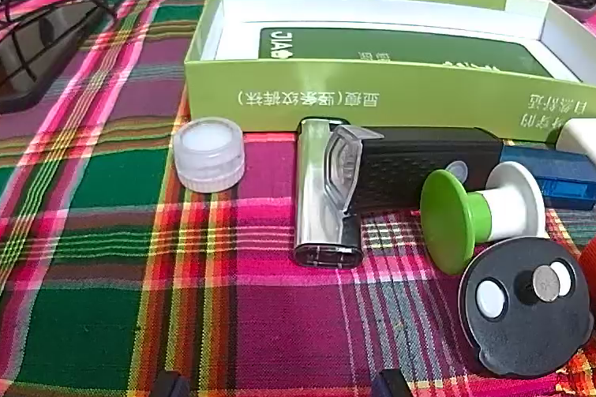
> The white round cap at <206, 144> is how far from the green box at <496, 91> (cm)? Round it.
Best guess: 13 centimetres.
> The white round cap at <206, 144> — depth (cm)? Round it.
17 centimetres, roughly.
> More than 6 centimetres wide: is that true of the white round cap at <206, 144>?
No.
> What depth does the camera see the green box at <496, 91> at (cm)? Round it.
The depth is 19 centimetres.
